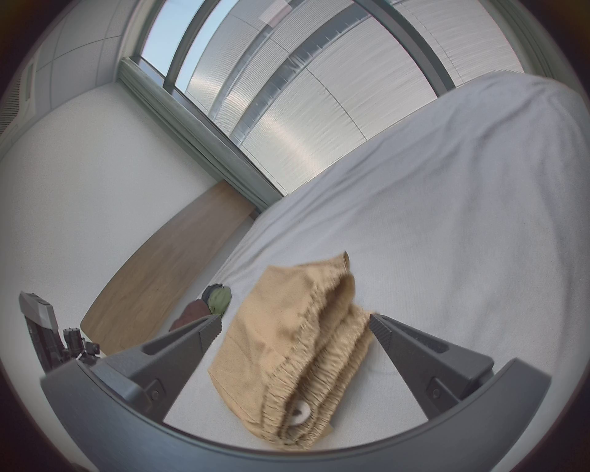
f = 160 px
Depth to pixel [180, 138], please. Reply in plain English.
That's 107.3 cm.
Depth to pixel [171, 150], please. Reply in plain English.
That's 109.4 cm.
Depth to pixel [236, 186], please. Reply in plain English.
That's 128.3 cm.
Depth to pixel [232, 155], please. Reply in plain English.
That's 112.0 cm.
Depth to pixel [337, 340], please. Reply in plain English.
That's 12.3 cm.
